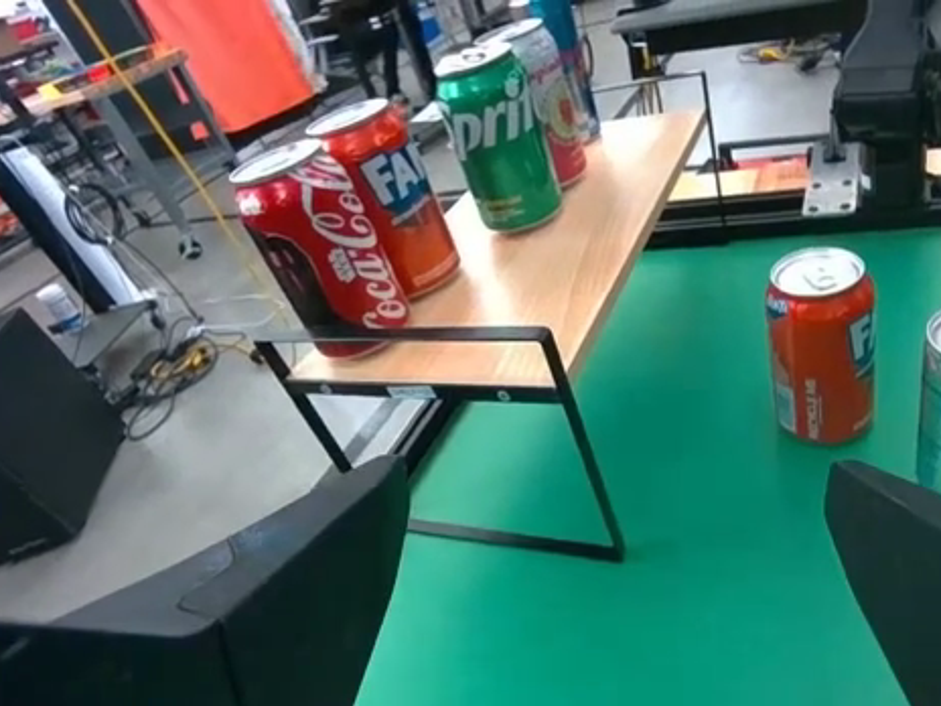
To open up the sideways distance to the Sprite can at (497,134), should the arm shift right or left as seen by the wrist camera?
right

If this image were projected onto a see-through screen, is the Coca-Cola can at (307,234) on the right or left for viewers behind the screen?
right

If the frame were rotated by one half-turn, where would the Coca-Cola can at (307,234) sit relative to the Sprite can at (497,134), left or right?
right

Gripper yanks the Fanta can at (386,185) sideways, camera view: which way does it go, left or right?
right

